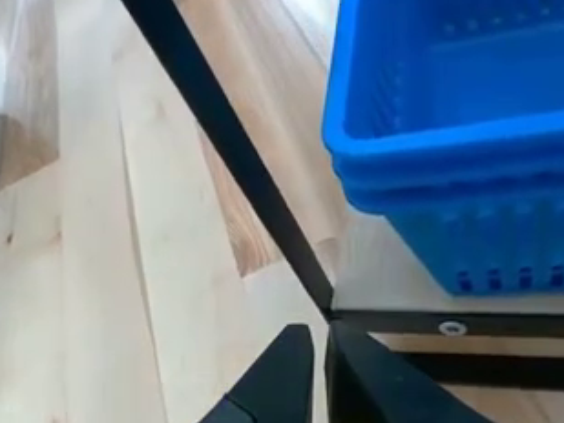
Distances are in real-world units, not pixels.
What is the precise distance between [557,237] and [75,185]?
0.287 meters

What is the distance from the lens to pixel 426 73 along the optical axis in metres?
0.200

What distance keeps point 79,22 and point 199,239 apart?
0.989 ft

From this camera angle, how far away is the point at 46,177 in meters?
0.363

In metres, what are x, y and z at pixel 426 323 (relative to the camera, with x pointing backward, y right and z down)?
(-0.173, 0.042, 0.033)

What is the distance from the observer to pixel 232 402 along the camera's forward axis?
69 millimetres

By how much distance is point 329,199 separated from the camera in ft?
0.915

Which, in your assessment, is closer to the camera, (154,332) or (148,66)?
(154,332)

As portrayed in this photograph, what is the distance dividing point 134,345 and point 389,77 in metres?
0.169

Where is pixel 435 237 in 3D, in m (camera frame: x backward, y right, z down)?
(-0.136, 0.035, 0.006)

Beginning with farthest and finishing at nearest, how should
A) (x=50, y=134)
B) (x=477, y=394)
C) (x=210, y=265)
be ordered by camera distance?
(x=50, y=134) → (x=210, y=265) → (x=477, y=394)

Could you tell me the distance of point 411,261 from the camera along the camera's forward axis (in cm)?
18.1

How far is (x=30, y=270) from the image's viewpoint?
0.312 m

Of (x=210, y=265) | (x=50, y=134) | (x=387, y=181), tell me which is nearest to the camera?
(x=387, y=181)

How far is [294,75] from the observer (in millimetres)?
346

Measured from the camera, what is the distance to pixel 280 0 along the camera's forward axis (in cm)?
40.5

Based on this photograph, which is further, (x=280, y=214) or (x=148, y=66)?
(x=148, y=66)

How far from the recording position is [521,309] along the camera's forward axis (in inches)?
6.32

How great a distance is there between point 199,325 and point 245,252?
41mm

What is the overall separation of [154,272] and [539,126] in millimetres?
213

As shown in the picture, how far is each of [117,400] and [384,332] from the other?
123 mm

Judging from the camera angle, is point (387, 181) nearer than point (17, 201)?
Yes

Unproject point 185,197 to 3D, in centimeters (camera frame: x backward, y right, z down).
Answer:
(-30.9, -5.2, -0.7)
